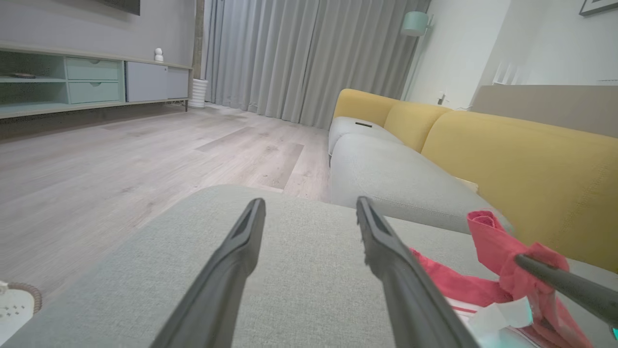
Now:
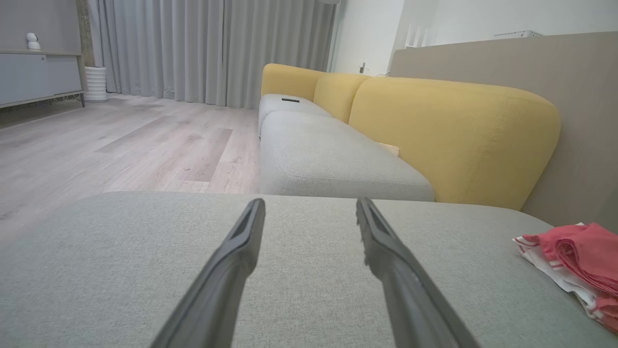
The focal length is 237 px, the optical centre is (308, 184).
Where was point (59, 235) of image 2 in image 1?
[209, 209]
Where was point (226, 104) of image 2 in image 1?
[299, 122]
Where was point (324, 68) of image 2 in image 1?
[398, 97]
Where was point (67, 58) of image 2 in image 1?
[182, 70]
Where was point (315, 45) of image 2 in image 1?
[392, 74]
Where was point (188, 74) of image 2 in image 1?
[271, 92]
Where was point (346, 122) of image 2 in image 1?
[419, 151]
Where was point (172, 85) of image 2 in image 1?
[256, 100]
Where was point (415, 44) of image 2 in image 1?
[504, 82]
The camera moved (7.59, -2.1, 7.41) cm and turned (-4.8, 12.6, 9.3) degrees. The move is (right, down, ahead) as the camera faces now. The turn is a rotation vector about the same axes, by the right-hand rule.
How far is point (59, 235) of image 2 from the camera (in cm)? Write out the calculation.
In image 1: (209, 209)
Lens distortion: too large to triangulate
Depth by eye ≈ 29.6 cm
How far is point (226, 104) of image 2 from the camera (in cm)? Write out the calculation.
In image 1: (299, 122)
Lens distortion: small
Corrected for the turn = (299, 122) rotated by (4.8, -12.6, -9.3) degrees = (232, 104)
Disparity in x = 232 - 226 = 6 px, too small to triangulate
Depth by eye ≈ 353.5 cm
